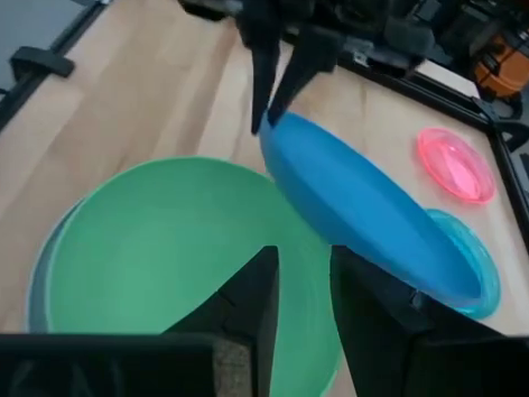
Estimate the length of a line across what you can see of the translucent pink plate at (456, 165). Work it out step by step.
Actual span ≈ 16.1 cm
Edges: (418, 135), (492, 196)
Apparent span = √((492 - 418)² + (196 - 135)²) = 96 px
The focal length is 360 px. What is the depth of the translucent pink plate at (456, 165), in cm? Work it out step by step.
Distance from the camera = focal length × actual span / apparent span = 360 × 16.1 / 96 = 60.4 cm
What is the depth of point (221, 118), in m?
0.478
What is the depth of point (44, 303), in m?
0.271
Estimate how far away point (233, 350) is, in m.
0.041
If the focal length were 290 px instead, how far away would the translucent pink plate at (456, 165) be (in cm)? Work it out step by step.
Distance from the camera = focal length × actual span / apparent span = 290 × 16.1 / 96 = 48.6 cm
